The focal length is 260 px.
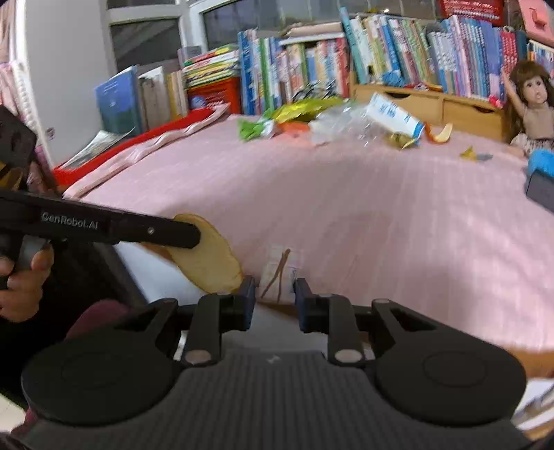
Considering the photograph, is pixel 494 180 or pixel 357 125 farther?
pixel 357 125

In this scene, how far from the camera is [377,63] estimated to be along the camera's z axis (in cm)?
59.0

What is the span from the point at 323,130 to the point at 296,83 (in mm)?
392

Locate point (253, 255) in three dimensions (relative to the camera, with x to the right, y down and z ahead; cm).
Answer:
(-1.9, 3.0, 23.1)

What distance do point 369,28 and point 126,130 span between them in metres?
0.779

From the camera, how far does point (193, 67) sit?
79.4cm

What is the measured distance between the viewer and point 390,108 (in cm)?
41.7

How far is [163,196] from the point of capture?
1.192 ft

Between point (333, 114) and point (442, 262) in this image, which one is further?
point (333, 114)

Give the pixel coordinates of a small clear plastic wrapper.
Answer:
[279,273]

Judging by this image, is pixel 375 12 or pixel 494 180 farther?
pixel 375 12

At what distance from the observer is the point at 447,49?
0.428 metres

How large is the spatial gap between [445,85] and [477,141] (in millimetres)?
185

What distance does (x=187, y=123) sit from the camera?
73.0 cm

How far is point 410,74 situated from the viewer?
0.563 metres

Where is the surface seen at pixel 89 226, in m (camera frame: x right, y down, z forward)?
(-0.099, 0.003, 0.113)

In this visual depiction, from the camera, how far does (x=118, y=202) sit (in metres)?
0.375

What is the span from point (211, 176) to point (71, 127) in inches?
26.08
